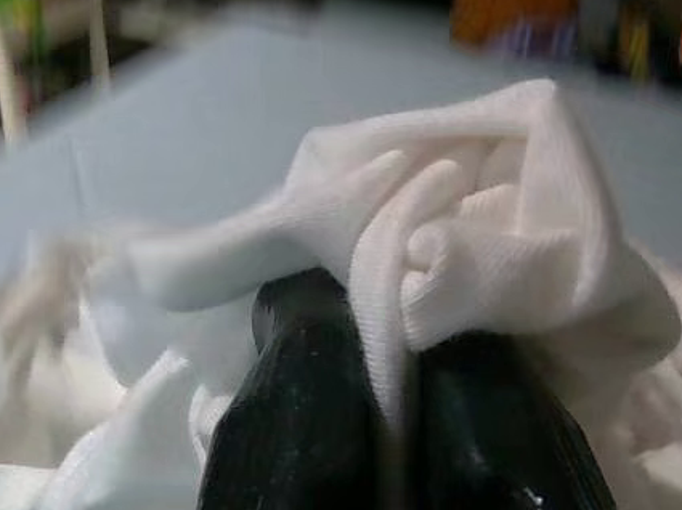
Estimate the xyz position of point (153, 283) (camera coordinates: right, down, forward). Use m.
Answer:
(-0.027, 0.004, 0.092)

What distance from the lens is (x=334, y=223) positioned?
0.079 metres

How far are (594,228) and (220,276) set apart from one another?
0.047 meters

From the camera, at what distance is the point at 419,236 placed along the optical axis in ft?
0.236

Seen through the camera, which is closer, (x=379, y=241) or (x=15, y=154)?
(x=379, y=241)

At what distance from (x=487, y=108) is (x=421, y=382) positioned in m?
0.041

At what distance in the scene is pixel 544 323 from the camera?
71 millimetres

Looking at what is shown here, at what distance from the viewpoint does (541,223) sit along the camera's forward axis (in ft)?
0.255

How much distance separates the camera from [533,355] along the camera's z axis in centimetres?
8.0

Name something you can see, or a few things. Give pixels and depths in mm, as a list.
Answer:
- white garment (483,249): 68 mm

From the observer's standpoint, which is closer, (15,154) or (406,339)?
(406,339)

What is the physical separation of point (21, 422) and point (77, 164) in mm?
311

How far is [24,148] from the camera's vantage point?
1.530 feet

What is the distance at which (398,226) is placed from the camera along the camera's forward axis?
7.5 centimetres

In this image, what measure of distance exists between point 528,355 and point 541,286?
0.53 inches

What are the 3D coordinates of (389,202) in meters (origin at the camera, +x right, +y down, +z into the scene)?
(0.006, -0.006, 0.080)

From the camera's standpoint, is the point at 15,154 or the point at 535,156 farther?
the point at 15,154

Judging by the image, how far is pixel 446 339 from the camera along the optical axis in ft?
0.222
